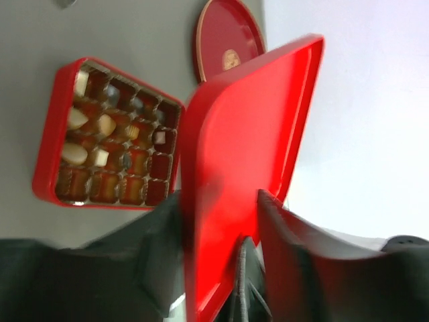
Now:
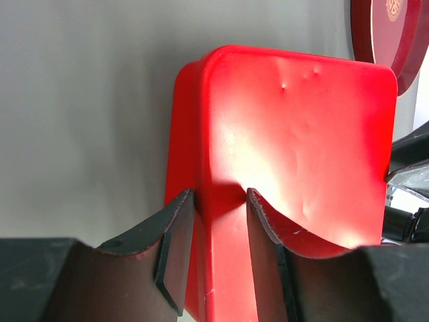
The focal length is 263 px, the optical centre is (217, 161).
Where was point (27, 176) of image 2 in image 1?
out of view
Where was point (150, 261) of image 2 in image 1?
on the gripper
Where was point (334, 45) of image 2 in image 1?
[180, 81]
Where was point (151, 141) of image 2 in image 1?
[36, 98]
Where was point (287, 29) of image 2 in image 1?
[139, 64]
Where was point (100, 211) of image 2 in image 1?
out of view
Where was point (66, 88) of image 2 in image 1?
out of view
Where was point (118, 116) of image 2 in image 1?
[16, 79]
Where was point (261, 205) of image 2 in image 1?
on the gripper
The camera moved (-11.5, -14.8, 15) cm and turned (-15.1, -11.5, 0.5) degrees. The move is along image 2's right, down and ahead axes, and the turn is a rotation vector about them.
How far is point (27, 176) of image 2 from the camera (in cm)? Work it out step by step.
Match in image 1: out of view, so can't triangulate
Estimated depth ≈ 13.2 cm
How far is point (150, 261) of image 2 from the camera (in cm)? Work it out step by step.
Match in image 1: it moves with the camera, so can't triangulate
Estimated depth ≈ 6.4 cm
